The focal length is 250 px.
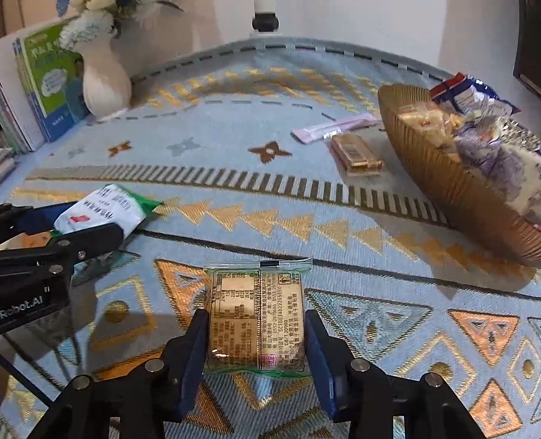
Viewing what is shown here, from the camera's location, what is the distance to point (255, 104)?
30.4 centimetres

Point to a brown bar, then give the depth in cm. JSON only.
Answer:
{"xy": [357, 155], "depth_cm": 22.3}

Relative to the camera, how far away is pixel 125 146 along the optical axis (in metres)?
0.281

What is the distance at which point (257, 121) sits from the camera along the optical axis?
0.933ft

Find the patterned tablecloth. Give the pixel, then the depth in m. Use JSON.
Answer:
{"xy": [373, 309], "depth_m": 0.132}

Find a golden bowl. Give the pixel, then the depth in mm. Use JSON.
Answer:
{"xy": [456, 182], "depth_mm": 122}

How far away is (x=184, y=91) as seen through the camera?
37.0cm

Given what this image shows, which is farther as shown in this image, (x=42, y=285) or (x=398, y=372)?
(x=398, y=372)

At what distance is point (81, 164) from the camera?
26.2cm

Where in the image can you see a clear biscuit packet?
(256,314)

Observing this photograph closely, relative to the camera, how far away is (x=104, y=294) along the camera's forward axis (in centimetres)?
13.5

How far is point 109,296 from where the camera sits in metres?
0.135

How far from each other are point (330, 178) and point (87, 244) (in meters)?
0.192

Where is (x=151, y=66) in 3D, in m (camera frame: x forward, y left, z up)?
(0.401, 0.225, 0.316)

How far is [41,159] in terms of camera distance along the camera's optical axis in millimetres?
303

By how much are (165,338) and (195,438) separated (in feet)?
0.189

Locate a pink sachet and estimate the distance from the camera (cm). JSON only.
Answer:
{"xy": [333, 128], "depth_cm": 28.3}

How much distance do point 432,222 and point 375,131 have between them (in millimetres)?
160

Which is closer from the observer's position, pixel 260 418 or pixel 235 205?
pixel 260 418

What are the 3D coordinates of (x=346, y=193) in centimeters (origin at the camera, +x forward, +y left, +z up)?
(20.4, -6.2, 2.2)

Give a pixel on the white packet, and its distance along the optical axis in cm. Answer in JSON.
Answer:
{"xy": [106, 211], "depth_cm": 14.6}

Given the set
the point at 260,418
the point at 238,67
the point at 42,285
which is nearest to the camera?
the point at 42,285

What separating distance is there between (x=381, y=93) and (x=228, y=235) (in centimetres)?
19.2
